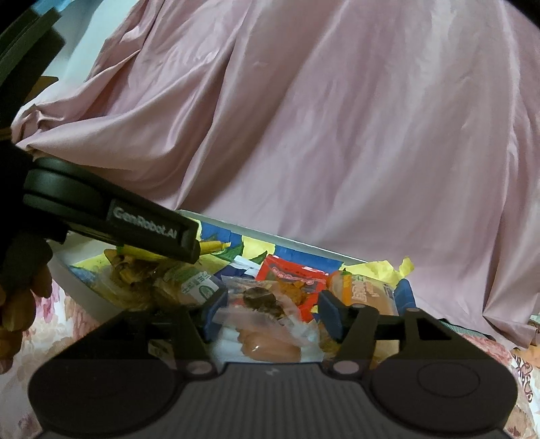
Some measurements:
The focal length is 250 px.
**Question:** So how far away from us is the spot at pixel (256, 155) in this picture? (in millimetres) Digits only.
**Answer:** 439

**Question:** Is the spot at pixel (146, 110) nearer to the camera than the spot at pixel (484, 242), or the other way round?
**Answer:** spot at pixel (146, 110)

**Question:** Tell me if the spot at pixel (214, 72) is farther away than the spot at pixel (332, 86).
**Answer:** No

**Question:** Range to the spot at pixel (269, 162)? (in millimetres) Digits only.
**Answer:** 432

**Question:** Give me the depth of the spot at pixel (146, 376). (in millimetres) Digits only.
**Answer:** 48

